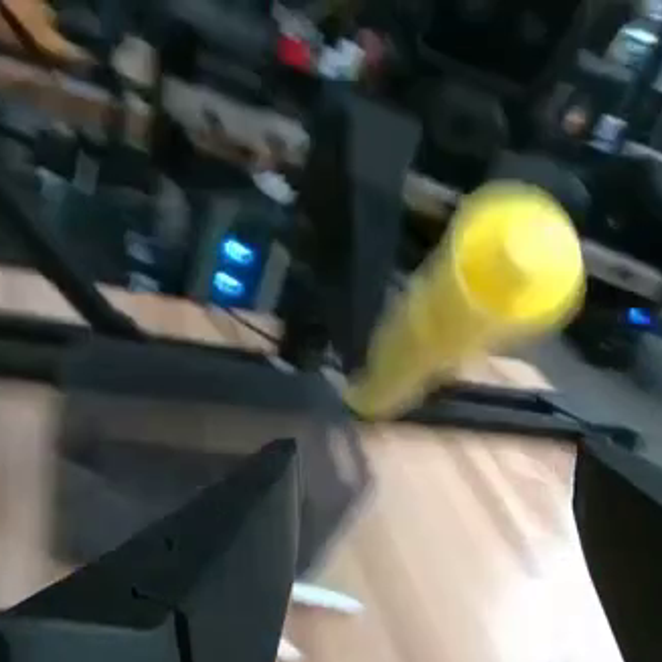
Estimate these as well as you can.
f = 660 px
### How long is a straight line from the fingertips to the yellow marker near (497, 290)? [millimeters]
I estimate 34 millimeters.

